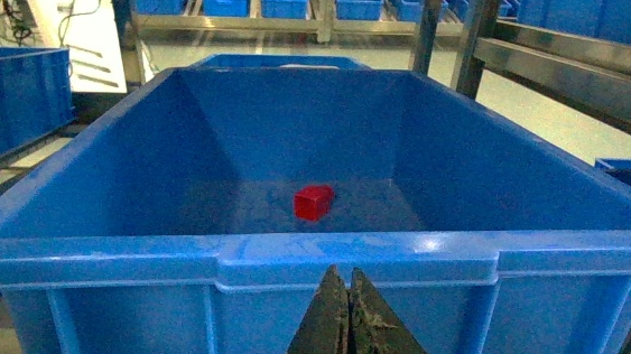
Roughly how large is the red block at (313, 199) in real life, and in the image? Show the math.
True span: about 4.9 cm
Endpoints: (313, 185), (313, 221)
Apparent span = 221 - 185 = 36 px
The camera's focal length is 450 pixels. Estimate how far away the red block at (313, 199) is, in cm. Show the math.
Depth = focal length * true span / apparent span = 450 * 4.9 / 36 = 61.2 cm
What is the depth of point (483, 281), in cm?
19.1
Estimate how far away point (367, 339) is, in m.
0.08
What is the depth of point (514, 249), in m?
0.20
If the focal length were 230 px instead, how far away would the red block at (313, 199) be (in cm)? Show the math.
Depth = focal length * true span / apparent span = 230 * 4.9 / 36 = 31.3 cm
